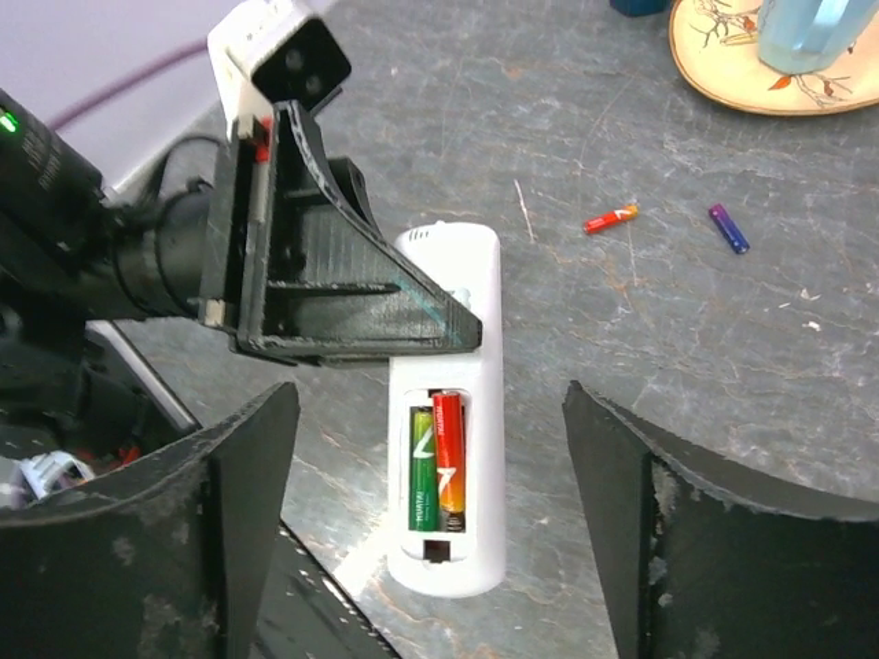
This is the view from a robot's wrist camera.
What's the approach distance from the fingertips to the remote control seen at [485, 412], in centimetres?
2.2
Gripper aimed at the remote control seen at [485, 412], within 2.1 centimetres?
no
